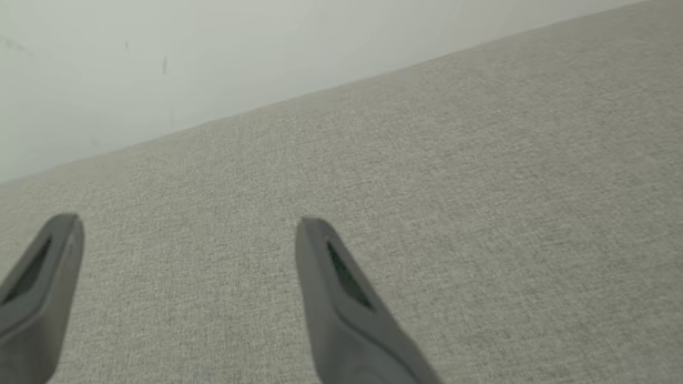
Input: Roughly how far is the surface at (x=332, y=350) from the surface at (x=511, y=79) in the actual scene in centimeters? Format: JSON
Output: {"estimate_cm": 32.1}
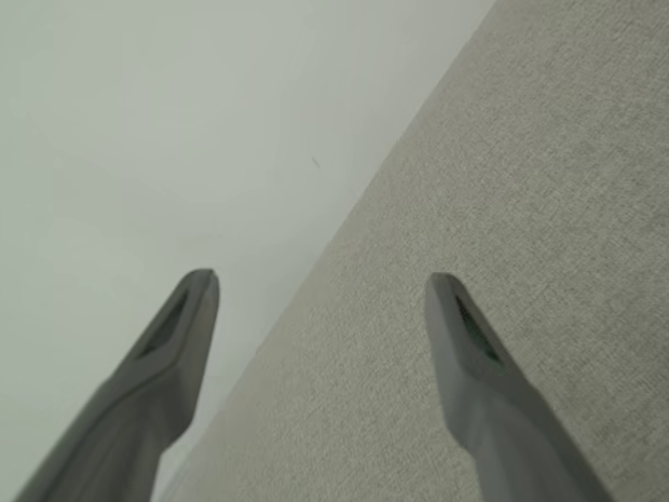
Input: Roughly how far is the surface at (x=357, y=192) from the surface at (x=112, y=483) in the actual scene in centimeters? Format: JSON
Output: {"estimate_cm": 58.0}
